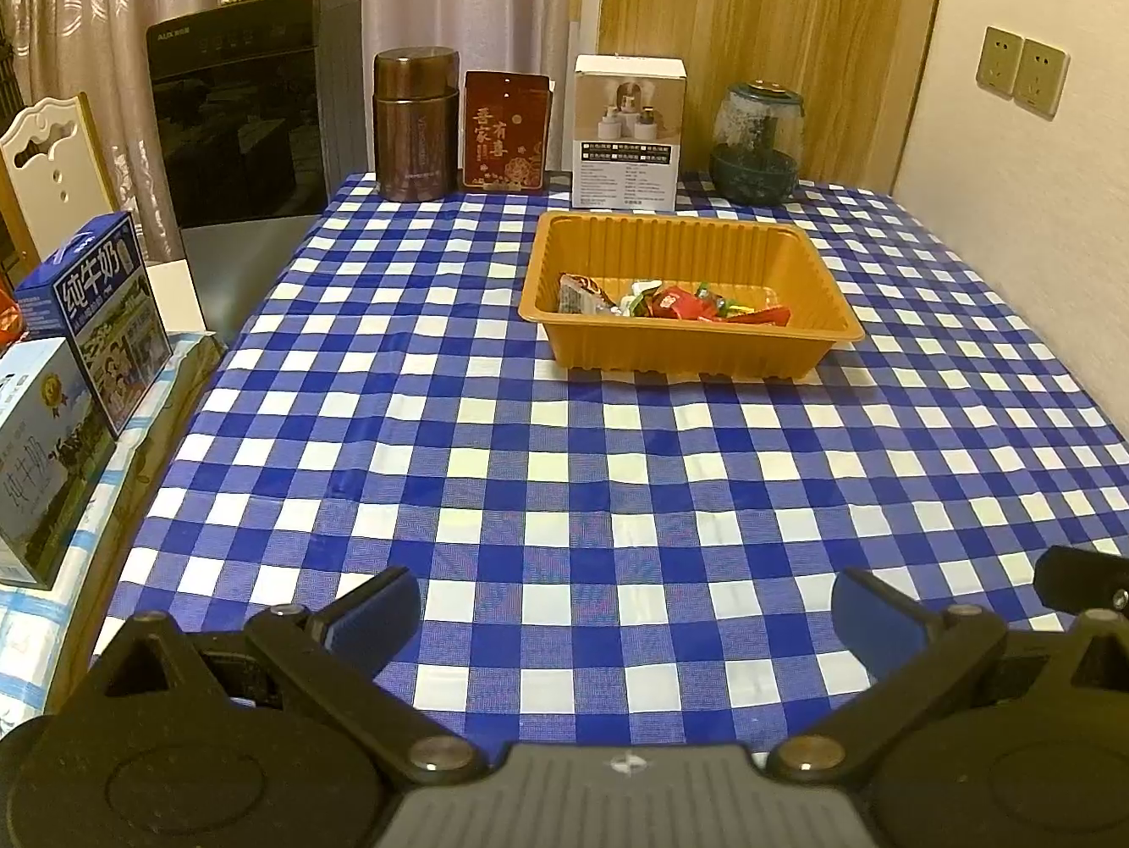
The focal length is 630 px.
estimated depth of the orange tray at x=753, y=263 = 25 inches
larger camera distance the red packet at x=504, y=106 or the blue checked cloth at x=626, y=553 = The red packet
